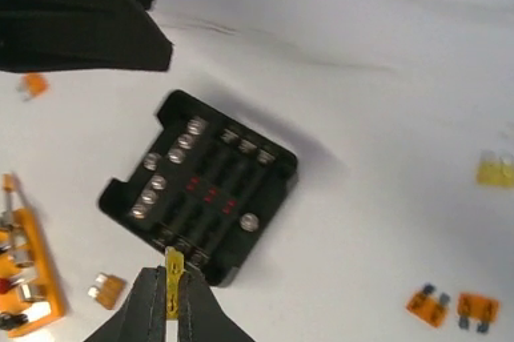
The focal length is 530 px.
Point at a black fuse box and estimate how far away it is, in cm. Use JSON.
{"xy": [207, 188], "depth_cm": 29.8}
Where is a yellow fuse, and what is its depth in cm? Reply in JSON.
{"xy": [173, 294], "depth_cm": 12.2}
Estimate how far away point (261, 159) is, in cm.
29.3
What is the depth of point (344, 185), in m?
0.304
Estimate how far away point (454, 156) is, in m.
0.292
